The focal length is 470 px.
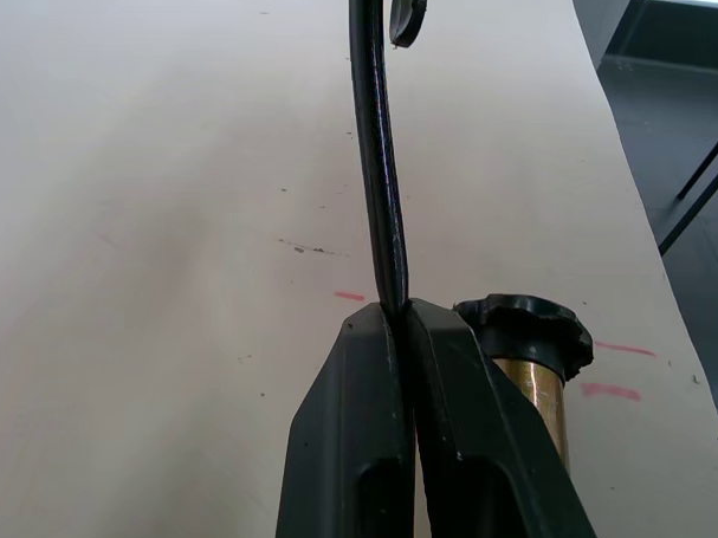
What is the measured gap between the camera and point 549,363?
0.137 m

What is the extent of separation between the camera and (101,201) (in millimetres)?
213

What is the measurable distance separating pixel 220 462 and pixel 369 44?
4.82 inches

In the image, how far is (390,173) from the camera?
9.5cm

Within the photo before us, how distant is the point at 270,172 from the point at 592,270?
0.161 m

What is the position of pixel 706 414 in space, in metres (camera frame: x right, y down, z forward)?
(0.126, 0.053, 0.171)

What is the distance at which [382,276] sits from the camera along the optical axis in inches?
3.74

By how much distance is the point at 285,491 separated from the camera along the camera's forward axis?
61 mm

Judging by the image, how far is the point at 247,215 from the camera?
0.708 feet

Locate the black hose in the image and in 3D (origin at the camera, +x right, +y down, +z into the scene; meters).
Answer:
(377, 164), at (0.004, -0.021, 0.094)

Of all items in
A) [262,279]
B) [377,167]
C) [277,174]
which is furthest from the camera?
[277,174]

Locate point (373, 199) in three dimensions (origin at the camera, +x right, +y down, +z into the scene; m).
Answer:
(0.003, -0.014, 0.096)

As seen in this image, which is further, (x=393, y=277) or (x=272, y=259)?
(x=272, y=259)

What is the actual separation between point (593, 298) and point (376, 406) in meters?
0.172

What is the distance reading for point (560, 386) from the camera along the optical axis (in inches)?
5.39

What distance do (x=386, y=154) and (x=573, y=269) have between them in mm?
153

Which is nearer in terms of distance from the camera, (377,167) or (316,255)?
(377,167)

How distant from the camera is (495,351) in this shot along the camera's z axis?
14.0cm
